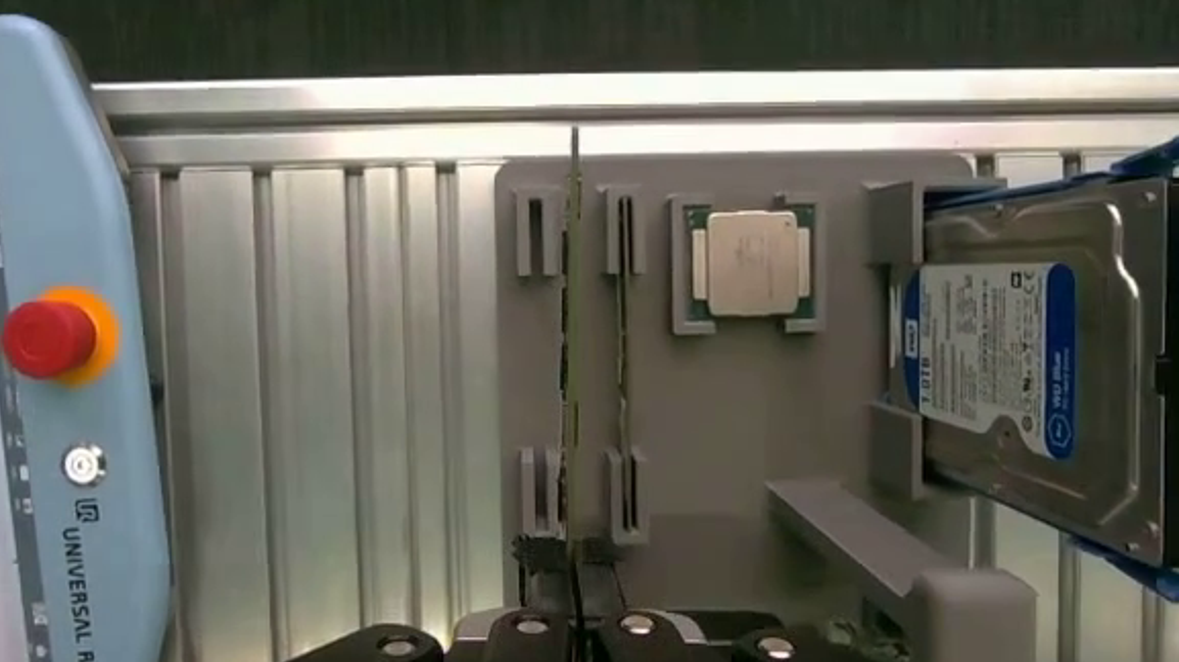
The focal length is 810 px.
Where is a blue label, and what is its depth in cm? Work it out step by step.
Location: (1059, 297)
Opposite edges: (1060, 264), (1060, 458)
Span in pixels = 458 - 264 = 194 px
Physical span ≈ 5.8 cm
Distance = focal length · physical span / span in pixels = 810 · 5.8 / 194 = 24.2 cm
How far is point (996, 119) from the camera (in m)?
0.360
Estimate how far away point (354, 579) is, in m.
0.355
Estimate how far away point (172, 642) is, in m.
0.353
